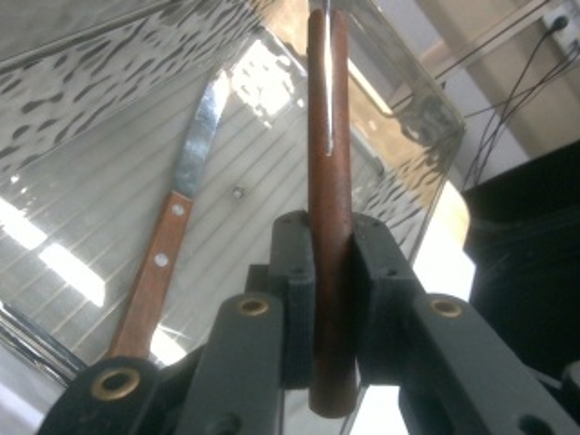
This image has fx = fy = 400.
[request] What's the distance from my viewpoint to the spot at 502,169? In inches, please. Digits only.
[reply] 56.6
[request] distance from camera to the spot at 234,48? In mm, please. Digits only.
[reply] 269
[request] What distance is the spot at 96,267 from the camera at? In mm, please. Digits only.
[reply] 176
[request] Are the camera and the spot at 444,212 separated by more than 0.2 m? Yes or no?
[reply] Yes
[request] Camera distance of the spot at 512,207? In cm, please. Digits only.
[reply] 117.2
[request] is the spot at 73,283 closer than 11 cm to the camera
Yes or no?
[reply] No
